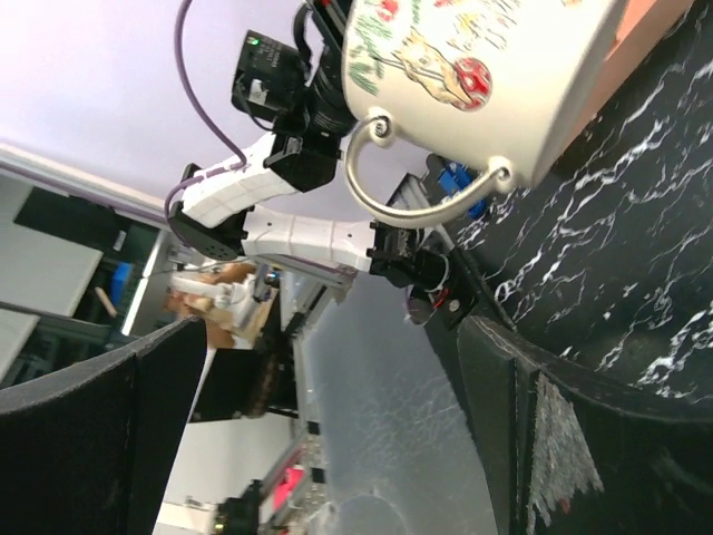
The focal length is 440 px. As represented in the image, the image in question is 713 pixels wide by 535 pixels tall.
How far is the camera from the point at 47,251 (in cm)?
299.6

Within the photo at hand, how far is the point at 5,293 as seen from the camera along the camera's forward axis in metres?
2.80

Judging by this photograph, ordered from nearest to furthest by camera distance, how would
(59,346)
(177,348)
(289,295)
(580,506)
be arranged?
(580,506)
(177,348)
(289,295)
(59,346)

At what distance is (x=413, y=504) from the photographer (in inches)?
24.33

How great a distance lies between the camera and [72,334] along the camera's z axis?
9.481 ft

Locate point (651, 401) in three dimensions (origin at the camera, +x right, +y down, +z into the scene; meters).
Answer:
(0.044, 0.020, 0.065)

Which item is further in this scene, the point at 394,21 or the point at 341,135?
the point at 341,135

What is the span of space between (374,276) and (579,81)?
755mm

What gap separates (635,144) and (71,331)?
3315 millimetres

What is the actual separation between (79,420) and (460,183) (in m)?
0.70

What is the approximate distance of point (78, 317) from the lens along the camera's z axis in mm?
2957

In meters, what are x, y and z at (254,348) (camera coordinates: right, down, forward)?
(-0.401, 0.299, 1.711)

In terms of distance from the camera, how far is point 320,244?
64.4 centimetres

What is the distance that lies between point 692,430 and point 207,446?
262.1 cm

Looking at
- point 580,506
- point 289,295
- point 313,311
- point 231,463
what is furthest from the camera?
point 231,463

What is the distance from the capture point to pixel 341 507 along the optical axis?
778 mm

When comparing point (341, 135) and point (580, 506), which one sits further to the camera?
point (341, 135)

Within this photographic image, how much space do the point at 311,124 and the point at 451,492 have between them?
480mm

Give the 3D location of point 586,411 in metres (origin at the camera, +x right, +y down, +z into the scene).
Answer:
(0.037, 0.023, 0.070)

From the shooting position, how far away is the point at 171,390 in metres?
0.12

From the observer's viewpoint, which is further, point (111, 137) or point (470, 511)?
point (111, 137)

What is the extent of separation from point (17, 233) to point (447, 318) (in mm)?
3359

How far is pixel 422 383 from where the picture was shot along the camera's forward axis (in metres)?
0.69
